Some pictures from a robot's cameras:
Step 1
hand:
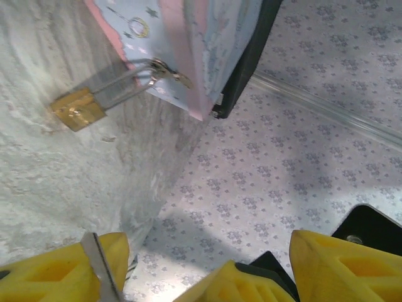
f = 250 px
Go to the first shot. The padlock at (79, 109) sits 0.158 meters from the camera.
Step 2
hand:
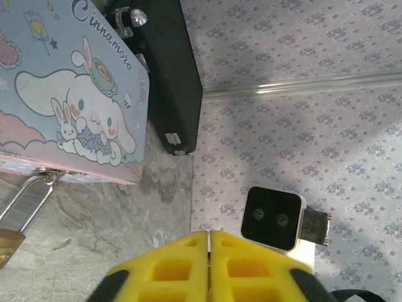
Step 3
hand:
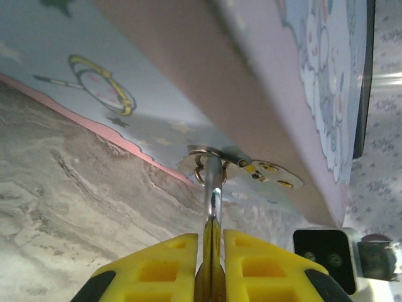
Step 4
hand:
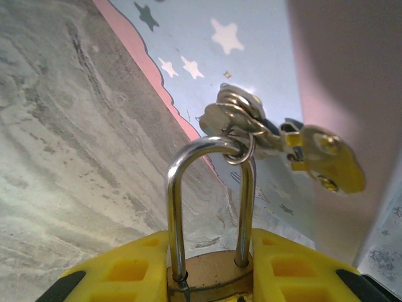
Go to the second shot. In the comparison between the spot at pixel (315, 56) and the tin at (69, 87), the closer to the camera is the tin at (69, 87).
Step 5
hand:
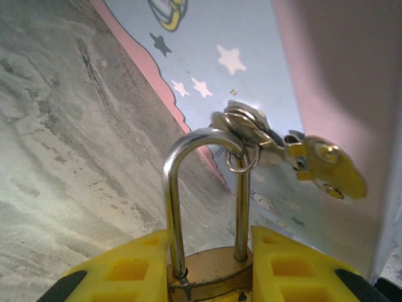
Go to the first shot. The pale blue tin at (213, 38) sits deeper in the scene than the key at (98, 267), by 0.089 meters.
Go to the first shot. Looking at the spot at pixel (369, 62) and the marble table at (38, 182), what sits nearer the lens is the marble table at (38, 182).
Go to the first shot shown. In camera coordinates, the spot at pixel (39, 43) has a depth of 0.130 meters.
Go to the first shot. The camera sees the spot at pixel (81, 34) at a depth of 0.153 meters.
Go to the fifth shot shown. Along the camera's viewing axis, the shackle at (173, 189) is 0.062 meters out.
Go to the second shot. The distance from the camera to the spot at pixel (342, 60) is 0.759 meters.
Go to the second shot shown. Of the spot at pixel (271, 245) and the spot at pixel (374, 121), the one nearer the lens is the spot at pixel (271, 245).
